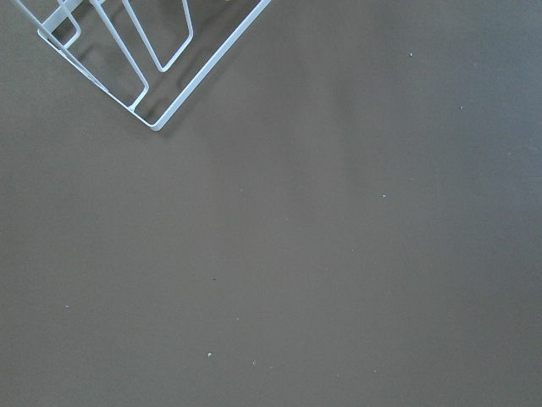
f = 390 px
what depth is the surface at (62,248) at
[inches]
13 inches

Depth to the surface at (393,22), please. [inches]
14 inches

Distance from the surface at (393,22) to the surface at (73,258) in inches?
14 inches

How distant is the surface at (501,353) from the surface at (290,24) in inches?
14 inches

How far from the surface at (81,202) is the surface at (212,181) in inches?
4 inches

What distance is the surface at (81,202) from the camera at in inches?
13 inches

Is the surface at (212,181) more distant from the camera than 20 inches? (Y/N)
N

